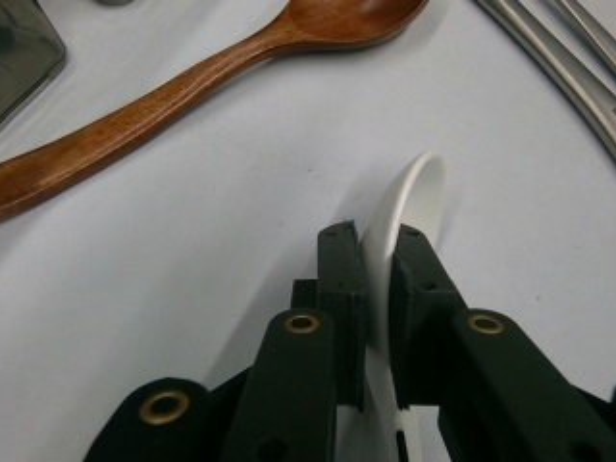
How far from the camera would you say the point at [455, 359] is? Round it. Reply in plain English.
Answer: The camera is 7 centimeters from the point at [455, 359].
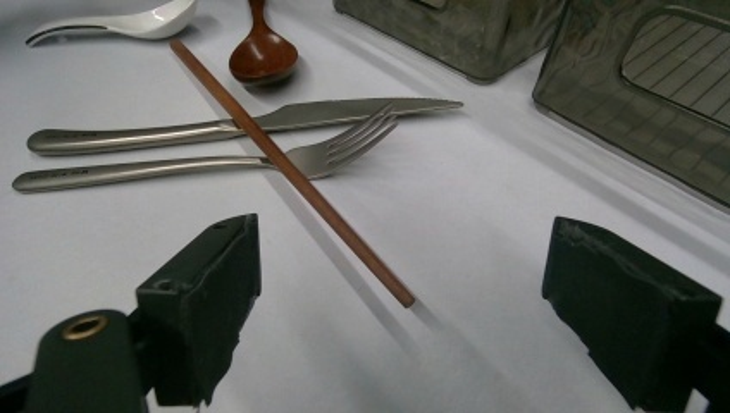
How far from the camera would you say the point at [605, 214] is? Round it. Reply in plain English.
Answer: The camera is 16 centimeters from the point at [605, 214].
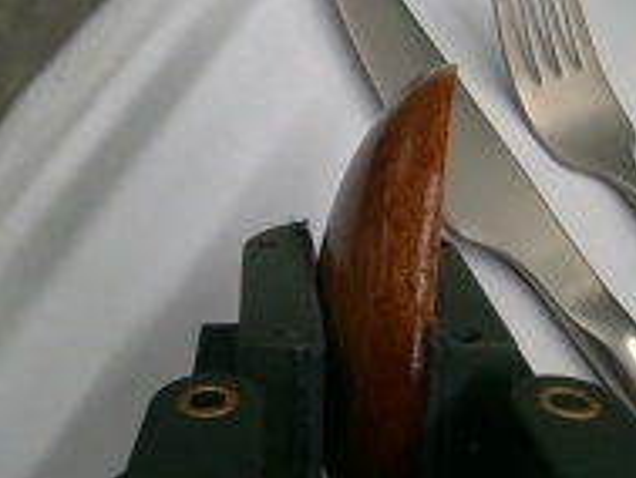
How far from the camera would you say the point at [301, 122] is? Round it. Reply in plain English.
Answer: The camera is 16 centimeters from the point at [301, 122].
